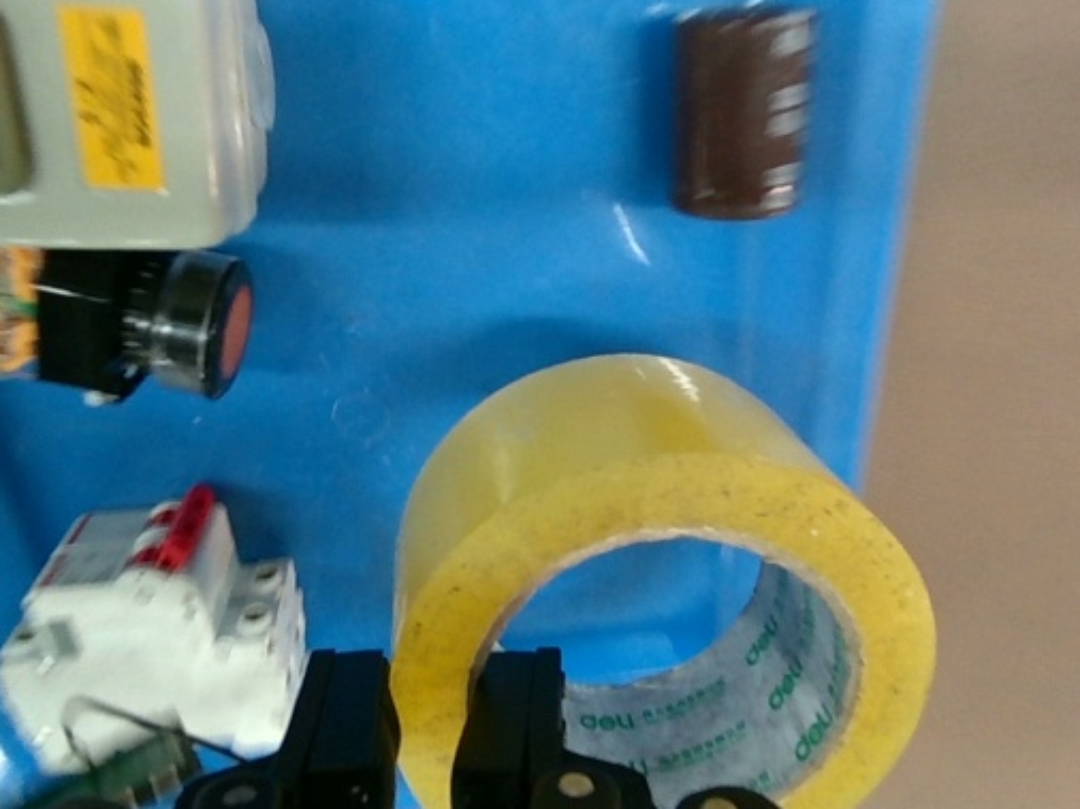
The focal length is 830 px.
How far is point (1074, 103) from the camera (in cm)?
20.7
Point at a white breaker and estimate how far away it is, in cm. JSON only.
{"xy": [146, 622], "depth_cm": 21.9}
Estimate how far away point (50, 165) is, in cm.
14.8
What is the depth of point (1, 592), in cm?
23.9
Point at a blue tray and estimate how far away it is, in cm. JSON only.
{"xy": [468, 229], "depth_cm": 21.2}
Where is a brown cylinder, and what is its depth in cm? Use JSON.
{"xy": [743, 58], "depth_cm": 17.5}
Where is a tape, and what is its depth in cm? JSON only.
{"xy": [600, 453], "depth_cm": 12.9}
